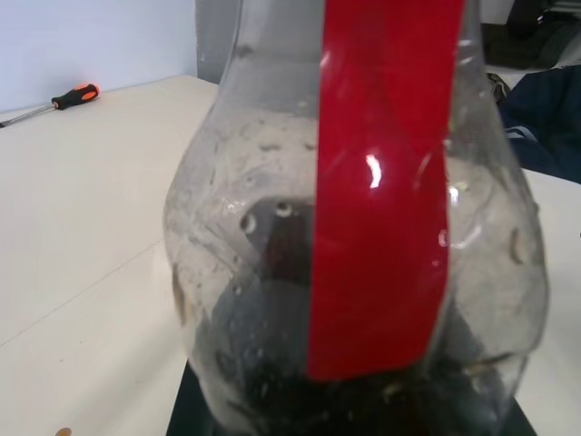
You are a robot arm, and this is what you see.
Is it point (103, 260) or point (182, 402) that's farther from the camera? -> Point (103, 260).
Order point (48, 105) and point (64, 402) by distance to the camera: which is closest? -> Point (64, 402) is the nearer one.
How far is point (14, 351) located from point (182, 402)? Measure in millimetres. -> I get 251mm.
